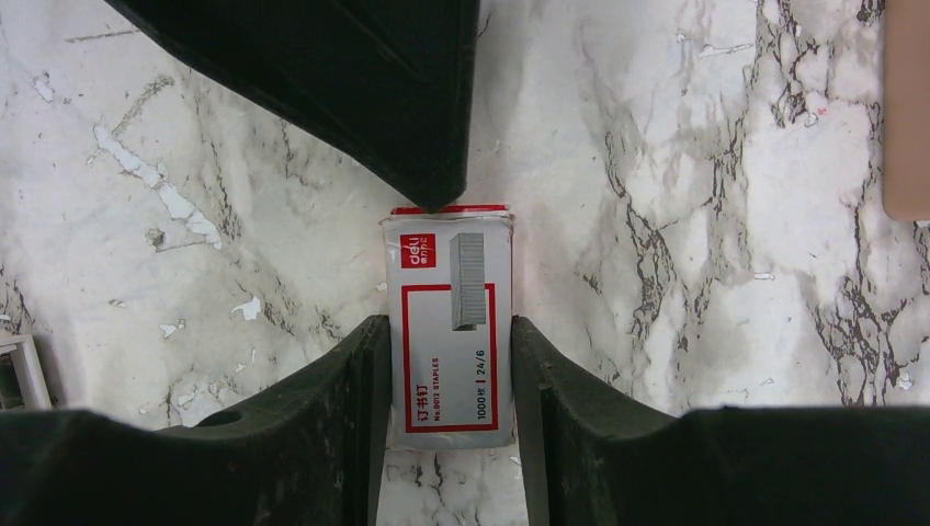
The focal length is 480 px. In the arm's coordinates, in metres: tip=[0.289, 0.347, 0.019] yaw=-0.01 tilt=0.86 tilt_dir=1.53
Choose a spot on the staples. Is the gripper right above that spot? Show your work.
Staples: pixel (450, 330)
Going straight down, the gripper lands at: (451, 326)
Error right in the image ≈ 0.000 m
Error up in the image ≈ 0.001 m
Image right, in the arm's axes = (cos(yaw), sin(yaw)) = (cos(-0.01), sin(-0.01)) = (1.000, -0.010)
Image up, in the arm's axes = (-sin(yaw), cos(yaw)) = (0.010, 1.000)
Move = error right × image right + error up × image up = 0.000 × (1.000, -0.010) + 0.001 × (0.010, 1.000) = (0.000, 0.001) m
New position = tip + move = (0.289, 0.347) + (0.000, 0.001) = (0.289, 0.348) m
Distance to move = √(0.000² + 0.001²) = 0.001 m
Lined up (within 0.02 m)? 0.001 < 0.02, so yes
